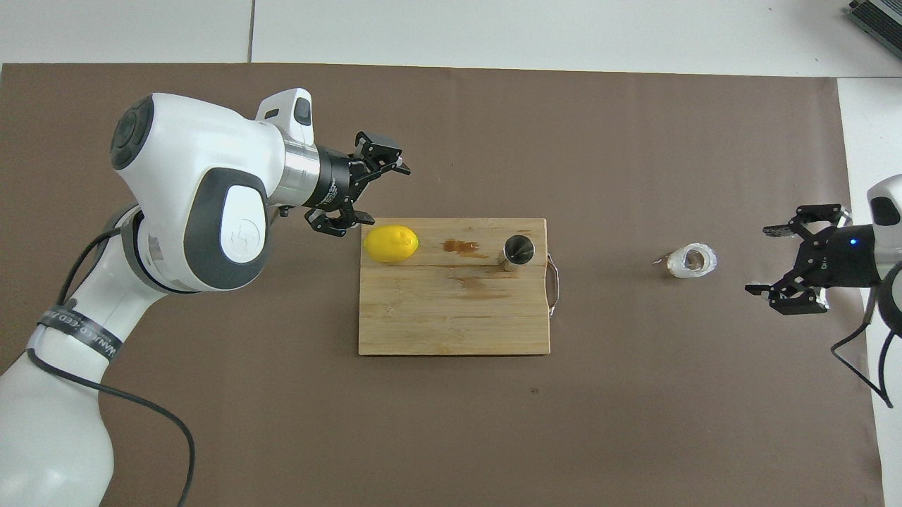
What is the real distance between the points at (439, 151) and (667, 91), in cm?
45.7
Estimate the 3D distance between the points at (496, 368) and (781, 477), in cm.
52.3
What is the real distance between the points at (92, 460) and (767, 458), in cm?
97.4
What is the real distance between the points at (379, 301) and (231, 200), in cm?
44.4
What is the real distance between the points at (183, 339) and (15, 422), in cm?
55.9
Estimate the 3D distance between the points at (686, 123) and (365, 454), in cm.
84.7
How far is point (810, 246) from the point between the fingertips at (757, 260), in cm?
7.8
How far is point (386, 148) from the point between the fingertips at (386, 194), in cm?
10.0
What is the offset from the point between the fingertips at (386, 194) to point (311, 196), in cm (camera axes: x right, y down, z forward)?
-6.8, 2.0, -14.5
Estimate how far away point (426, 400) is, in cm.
84.9
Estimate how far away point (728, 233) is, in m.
0.893
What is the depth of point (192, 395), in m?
0.828
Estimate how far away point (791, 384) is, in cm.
85.5
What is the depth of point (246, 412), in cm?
82.9
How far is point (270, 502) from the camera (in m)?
0.816
